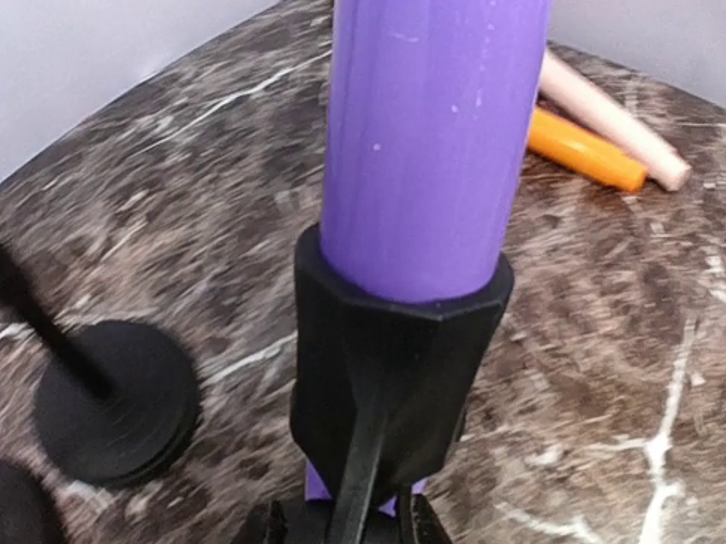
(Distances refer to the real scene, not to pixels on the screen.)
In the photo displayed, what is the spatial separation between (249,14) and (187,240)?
438mm

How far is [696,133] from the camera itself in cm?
42.0

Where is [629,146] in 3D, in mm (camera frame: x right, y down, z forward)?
(224, -101, 379)

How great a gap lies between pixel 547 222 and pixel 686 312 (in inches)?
4.73

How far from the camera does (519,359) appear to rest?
0.955 feet

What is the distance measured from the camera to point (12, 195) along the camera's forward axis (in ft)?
1.354

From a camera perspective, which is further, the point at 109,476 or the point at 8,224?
the point at 8,224

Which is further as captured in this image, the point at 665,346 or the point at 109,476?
the point at 665,346

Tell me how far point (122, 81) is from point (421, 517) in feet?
1.975

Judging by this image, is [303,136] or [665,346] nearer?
[665,346]

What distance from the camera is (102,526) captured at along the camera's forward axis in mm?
233

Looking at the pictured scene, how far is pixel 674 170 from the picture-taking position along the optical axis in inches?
14.05

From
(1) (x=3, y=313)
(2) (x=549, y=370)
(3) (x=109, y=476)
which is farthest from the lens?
(1) (x=3, y=313)

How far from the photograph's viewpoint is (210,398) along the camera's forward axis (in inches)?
11.18

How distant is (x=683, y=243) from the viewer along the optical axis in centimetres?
33.7

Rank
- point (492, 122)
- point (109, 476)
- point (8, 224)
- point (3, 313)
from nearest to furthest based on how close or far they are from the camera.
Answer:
point (492, 122), point (109, 476), point (3, 313), point (8, 224)

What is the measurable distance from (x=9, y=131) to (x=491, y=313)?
55.4 centimetres

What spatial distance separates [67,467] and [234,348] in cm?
12.6

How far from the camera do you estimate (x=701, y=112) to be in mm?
443

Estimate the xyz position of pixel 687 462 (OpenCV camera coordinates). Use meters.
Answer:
(0.186, 0.110, 0.239)

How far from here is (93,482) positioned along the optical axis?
23.9cm

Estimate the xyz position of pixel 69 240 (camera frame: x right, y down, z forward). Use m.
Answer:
(-0.239, -0.024, 0.370)

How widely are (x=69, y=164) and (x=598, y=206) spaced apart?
47.5 centimetres
